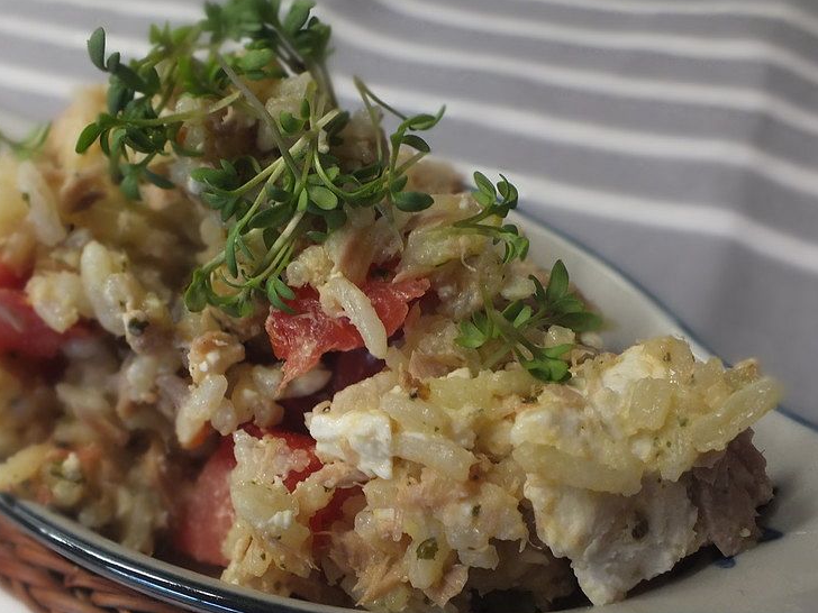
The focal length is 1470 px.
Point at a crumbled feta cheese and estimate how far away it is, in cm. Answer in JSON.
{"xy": [355, 439], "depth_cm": 21.5}
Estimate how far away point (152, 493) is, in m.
0.25
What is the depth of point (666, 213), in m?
0.35
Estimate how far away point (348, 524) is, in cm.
22.6
